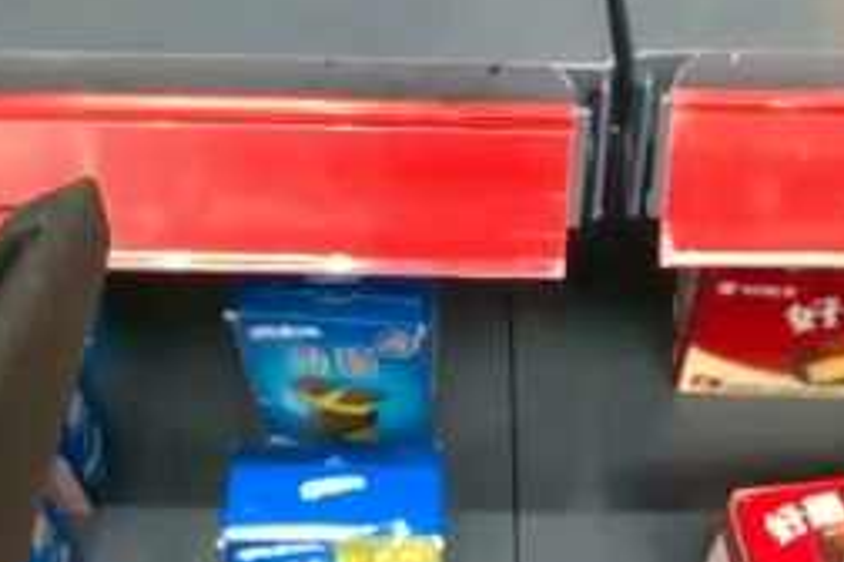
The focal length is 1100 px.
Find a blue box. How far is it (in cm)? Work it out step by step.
Location: (336, 506)
Edge pixels: (222, 545), (443, 545)
Size in the image = 443 - 222 = 221 px
Real size ≈ 9.8 cm
Distance from the camera = focal length · real size / size in the image = 1100 · 9.8 / 221 = 48.8 cm
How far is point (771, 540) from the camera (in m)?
0.49
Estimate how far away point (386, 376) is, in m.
0.57
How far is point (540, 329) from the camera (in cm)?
69.4
